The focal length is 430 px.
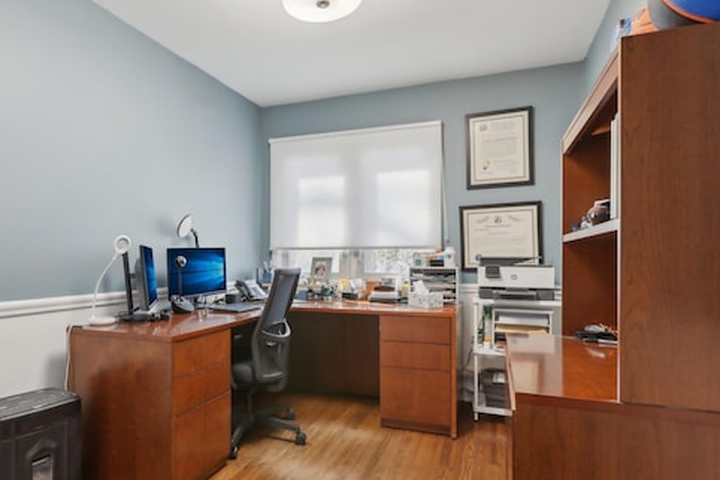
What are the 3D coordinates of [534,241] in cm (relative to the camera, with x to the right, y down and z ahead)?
(126, 2, 331)

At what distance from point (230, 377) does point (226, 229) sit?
147 centimetres

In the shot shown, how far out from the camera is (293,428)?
2.49 metres

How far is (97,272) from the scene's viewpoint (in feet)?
7.25

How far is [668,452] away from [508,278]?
2164mm

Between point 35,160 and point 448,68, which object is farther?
point 448,68

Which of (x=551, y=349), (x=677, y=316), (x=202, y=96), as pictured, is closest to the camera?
(x=677, y=316)

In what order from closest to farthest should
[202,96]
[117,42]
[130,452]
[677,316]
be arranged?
[677,316]
[130,452]
[117,42]
[202,96]

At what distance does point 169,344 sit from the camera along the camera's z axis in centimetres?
174

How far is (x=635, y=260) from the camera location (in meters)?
0.85

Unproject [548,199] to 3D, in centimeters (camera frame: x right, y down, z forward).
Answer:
(136, -28, 331)

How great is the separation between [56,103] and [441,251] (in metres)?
2.64

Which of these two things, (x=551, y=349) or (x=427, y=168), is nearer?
(x=551, y=349)

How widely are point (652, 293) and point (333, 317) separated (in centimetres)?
278

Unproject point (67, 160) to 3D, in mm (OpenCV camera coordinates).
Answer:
(-1498, -406, 2073)

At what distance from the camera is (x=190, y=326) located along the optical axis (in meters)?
2.01

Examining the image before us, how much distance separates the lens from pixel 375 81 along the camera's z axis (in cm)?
351

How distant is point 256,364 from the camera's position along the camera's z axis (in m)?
2.36

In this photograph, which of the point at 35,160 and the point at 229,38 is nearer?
the point at 35,160

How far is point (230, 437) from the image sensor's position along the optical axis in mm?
2243

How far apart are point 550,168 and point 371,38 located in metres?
1.60

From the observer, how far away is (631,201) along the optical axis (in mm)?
862

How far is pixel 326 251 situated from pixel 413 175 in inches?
37.8
